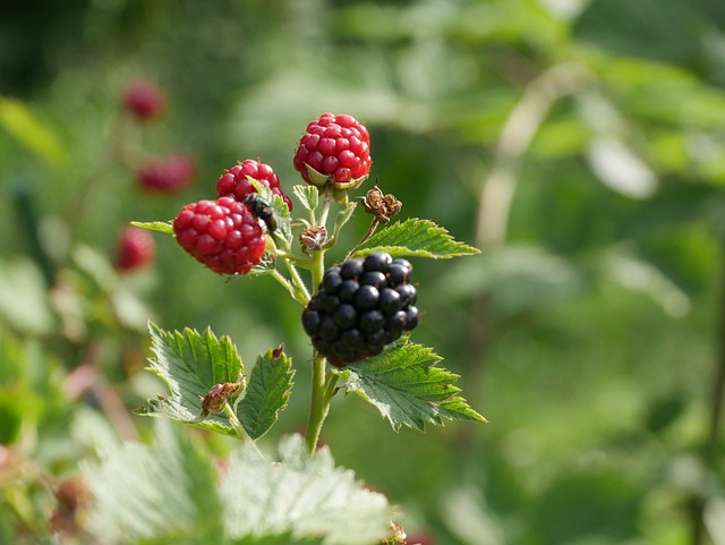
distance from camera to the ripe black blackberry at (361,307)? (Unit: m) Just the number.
0.235
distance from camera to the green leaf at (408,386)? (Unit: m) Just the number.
0.239
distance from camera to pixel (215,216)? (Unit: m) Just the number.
0.236
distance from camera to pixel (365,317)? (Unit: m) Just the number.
0.235
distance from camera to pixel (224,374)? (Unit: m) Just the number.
0.244
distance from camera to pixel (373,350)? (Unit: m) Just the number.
0.239
